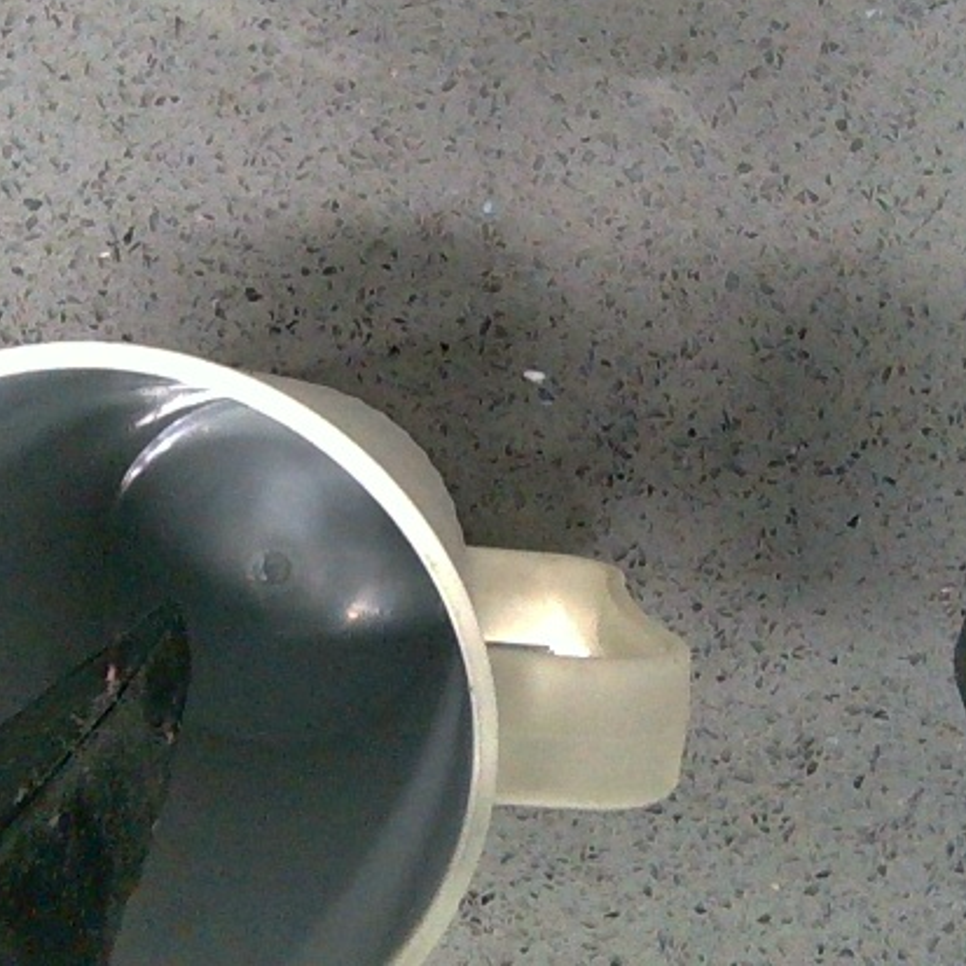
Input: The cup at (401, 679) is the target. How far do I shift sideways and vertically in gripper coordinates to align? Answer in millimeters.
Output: left by 24, then down by 69
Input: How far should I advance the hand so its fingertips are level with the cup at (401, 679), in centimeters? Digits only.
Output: 5.9
